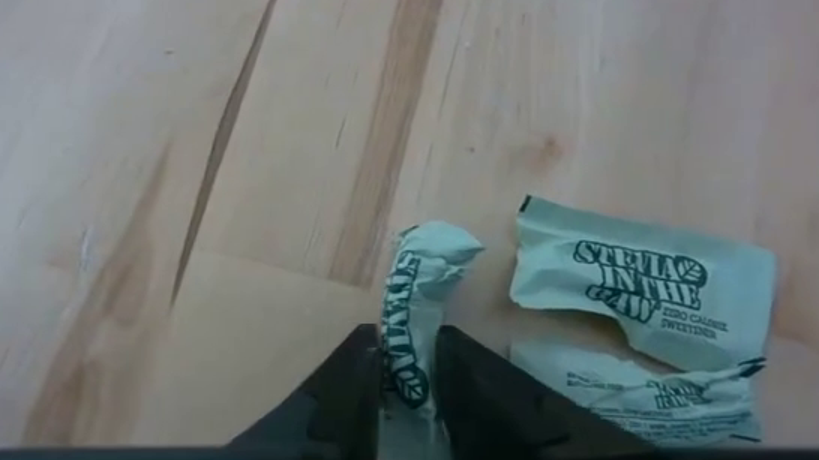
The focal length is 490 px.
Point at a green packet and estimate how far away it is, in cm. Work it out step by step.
Position in the image: (681, 282)
Edge pixels: (518, 263), (769, 318)
Span in the image = √((769 − 518)² + (318 − 263)²) = 257 px
Physical span ≈ 6.0 cm
Depth = focal length × physical span ÷ span in the image = 490 × 6.0 ÷ 257 = 11.4 cm
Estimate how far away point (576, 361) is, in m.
0.099
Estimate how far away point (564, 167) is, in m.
0.119
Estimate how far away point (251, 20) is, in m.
0.126
